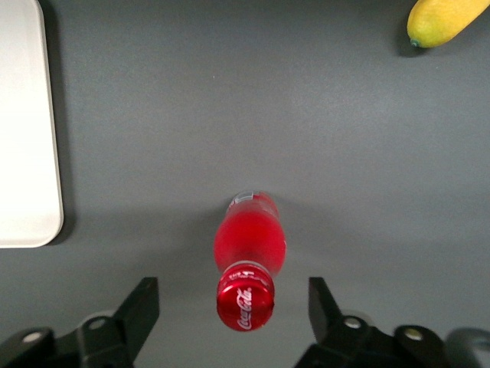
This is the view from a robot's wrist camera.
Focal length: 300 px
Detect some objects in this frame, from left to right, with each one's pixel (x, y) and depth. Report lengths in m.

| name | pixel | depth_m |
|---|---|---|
| white tray | [31, 209] | 0.312 |
| red Coca-Cola bottle | [250, 244] | 0.167 |

